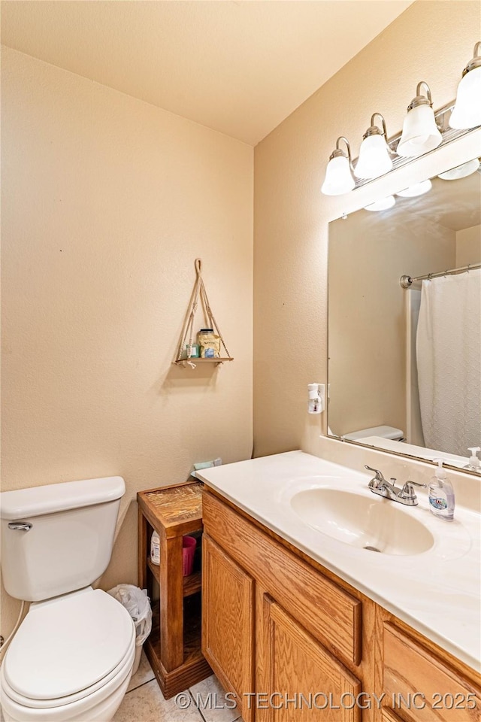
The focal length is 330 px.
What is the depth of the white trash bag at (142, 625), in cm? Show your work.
Edges: (111, 588), (135, 673)
True span ~ 38.6 cm
Span in the image = sqrt((135 - 111)**2 + (673 - 588)**2) = 88 px
Distance = focal length * true span / span in the image = 330 * 38.6 / 88 = 144.8 cm
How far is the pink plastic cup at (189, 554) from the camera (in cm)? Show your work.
Edges: (189, 536), (189, 576)
True span ~ 17.4 cm
Span in the image = 576 - 536 = 40 px
Distance = focal length * true span / span in the image = 330 * 17.4 / 40 = 143.5 cm
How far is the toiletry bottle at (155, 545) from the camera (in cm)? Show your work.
Edges: (155, 530), (154, 565)
True span ~ 15.2 cm
Span in the image = sqrt((155 - 154)**2 + (565 - 530)**2) = 35 px
Distance = focal length * true span / span in the image = 330 * 15.2 / 35 = 143.3 cm
